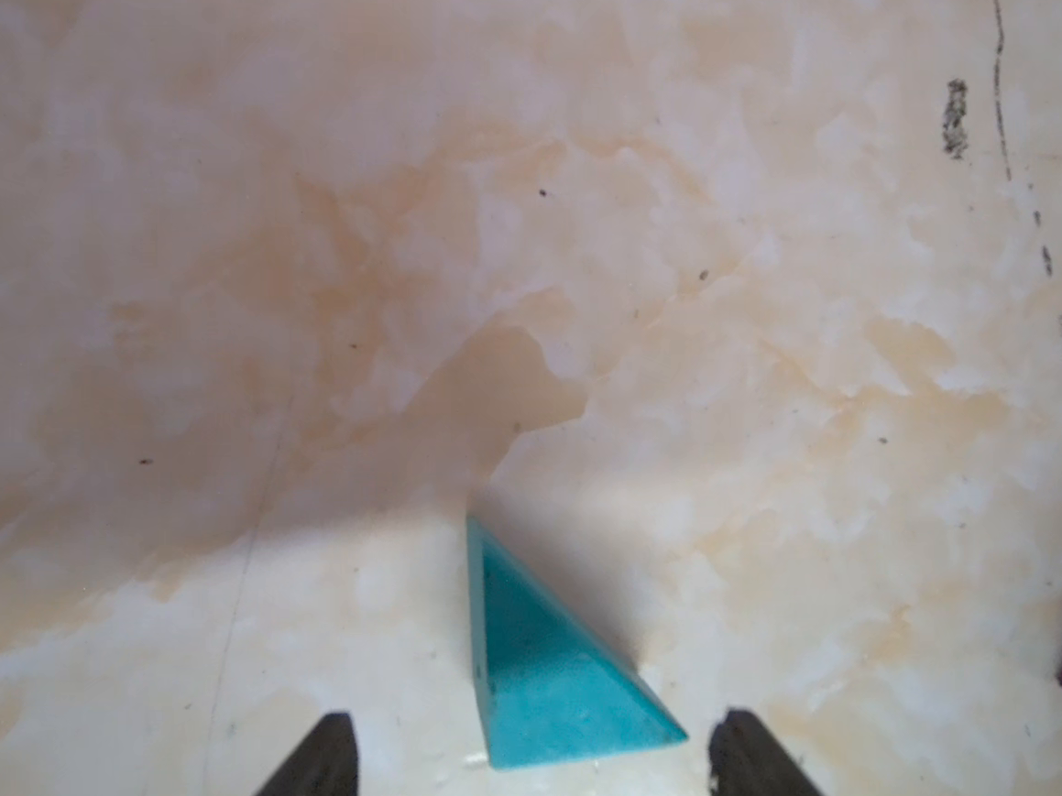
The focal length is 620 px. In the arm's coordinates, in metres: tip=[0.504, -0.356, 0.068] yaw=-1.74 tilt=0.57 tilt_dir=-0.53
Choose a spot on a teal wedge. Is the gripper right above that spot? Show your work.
Teal wedge: pixel (558, 673)
Going straight down, the gripper lands at: (510, 695)
Gap right in the image ≈ 0.009 m
Gap up in the image ≈ 0.003 m
Image right, in the arm's axes = (cos(yaw), sin(yaw)) = (cos(-1.74), sin(-1.74)) = (-0.168, -0.986)
Image up, in the arm's axes = (-sin(yaw), cos(yaw)) = (0.986, -0.168)
Move = gap right · image right + gap up · image up = 0.009 · (-0.168, -0.986) + 0.003 · (0.986, -0.168) = (0.001, -0.009) m
Goal = tip + move = (0.504, -0.356) + (0.001, -0.009) = (0.505, -0.365) m
Length of the move = √(0.001² + (-0.009)²) = 0.009 m
Lined up (within 0.02 m)? 0.009 < 0.02, so yes
